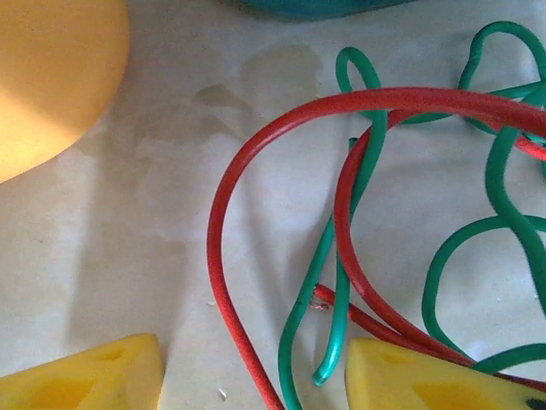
Please compare the surface at x=64, y=88 and the surface at x=396, y=1 and say which is nearer to the camera.
surface at x=64, y=88

What's the range from the camera to the surface at x=362, y=397 (millimeters)? Leave out the unit.
82

how far away is the surface at x=387, y=185 from the camera in this shot
[millimeters] Leave out the unit.
114

Guess how far the surface at x=210, y=81 is from the lens. [millimeters] Leave out the unit.
119

what is distance between the surface at x=362, y=397 and the surface at x=194, y=160
[millimeters] Leave out the unit.
71

How far away from the viewer does the surface at x=349, y=281 sit (millimeters)? Leave out the unit.
99

